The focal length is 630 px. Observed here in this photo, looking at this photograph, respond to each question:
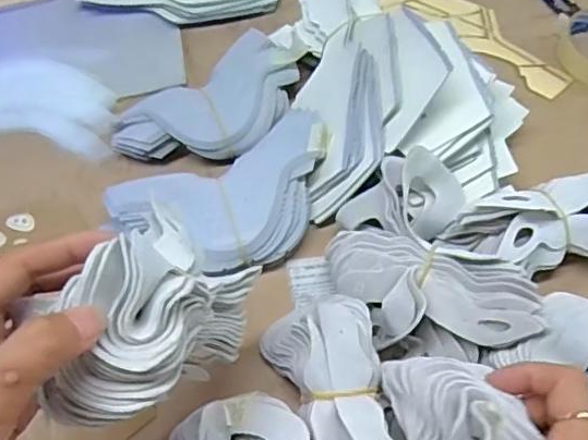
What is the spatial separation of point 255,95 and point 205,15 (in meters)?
0.151

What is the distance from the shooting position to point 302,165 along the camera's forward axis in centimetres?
47.6

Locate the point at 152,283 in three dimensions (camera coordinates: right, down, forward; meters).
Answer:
(-0.059, 0.027, 0.257)

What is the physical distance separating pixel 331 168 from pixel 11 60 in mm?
349

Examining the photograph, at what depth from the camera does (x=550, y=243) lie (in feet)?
1.437

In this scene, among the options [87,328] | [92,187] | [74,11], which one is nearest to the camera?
[87,328]

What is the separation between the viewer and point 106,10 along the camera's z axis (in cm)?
65.3

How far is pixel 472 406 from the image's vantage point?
307 millimetres

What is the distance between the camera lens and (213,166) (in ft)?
1.752

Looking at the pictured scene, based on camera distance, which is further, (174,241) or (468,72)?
(468,72)

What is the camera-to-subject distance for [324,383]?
37.3cm

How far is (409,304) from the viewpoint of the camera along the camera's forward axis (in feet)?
1.294

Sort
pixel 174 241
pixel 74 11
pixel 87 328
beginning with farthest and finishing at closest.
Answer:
pixel 74 11, pixel 174 241, pixel 87 328

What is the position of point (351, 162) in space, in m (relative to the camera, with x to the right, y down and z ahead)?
(0.042, -0.042, 0.471)

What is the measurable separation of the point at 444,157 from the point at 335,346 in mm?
172

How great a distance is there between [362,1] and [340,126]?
0.538 ft

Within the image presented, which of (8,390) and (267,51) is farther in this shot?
(267,51)

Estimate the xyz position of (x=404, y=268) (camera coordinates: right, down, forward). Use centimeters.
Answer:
(7.1, 3.2, 40.9)

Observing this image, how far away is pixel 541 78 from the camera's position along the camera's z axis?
1.910 ft

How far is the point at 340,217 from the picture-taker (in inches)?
18.42

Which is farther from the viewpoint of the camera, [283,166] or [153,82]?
[153,82]

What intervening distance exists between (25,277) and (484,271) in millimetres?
276

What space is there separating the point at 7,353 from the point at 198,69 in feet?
1.418
